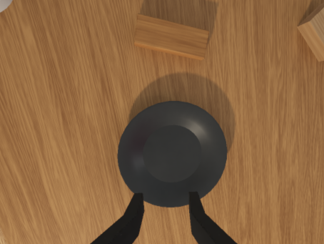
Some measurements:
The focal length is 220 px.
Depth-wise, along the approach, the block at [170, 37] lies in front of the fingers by 186mm.
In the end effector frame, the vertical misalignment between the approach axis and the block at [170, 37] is 136mm up.
